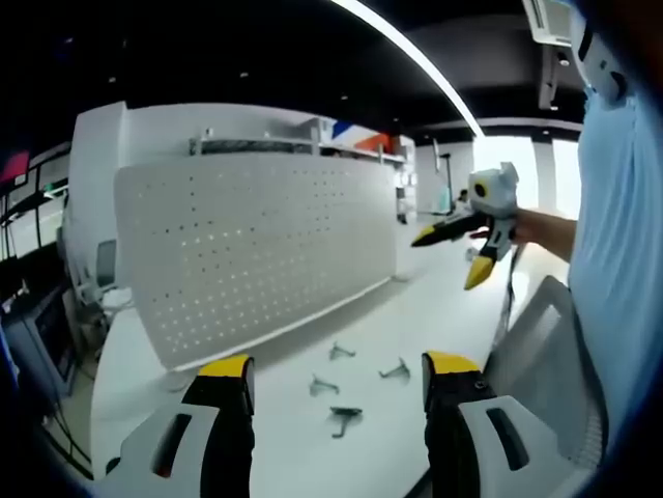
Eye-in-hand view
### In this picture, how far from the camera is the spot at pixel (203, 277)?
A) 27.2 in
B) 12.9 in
B

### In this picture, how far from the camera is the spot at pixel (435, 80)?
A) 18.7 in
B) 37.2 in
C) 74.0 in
C

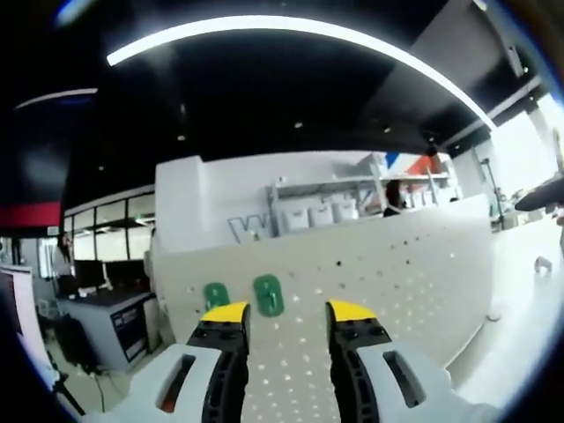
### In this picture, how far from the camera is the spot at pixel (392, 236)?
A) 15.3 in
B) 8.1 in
B

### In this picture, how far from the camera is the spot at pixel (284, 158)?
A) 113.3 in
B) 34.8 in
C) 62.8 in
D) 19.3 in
A

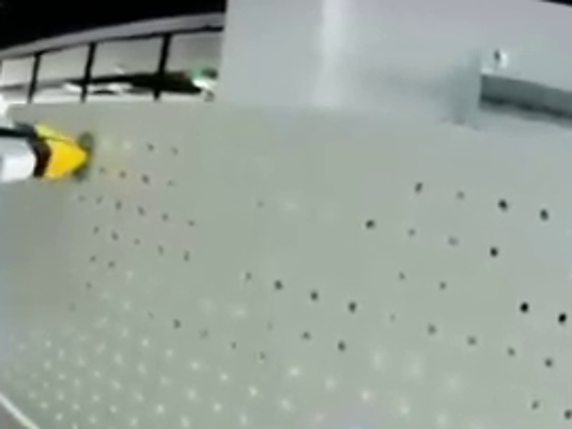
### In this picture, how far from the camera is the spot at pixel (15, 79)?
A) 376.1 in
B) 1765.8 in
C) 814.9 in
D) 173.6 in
D

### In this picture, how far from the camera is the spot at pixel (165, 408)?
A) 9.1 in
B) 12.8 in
B

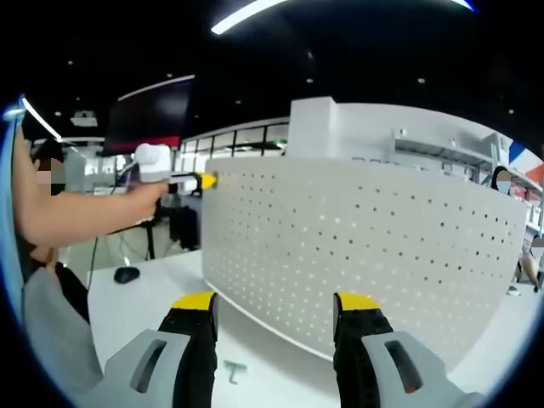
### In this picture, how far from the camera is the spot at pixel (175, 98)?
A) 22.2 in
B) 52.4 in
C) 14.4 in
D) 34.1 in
A

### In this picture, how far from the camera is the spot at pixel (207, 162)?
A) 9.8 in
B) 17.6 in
B

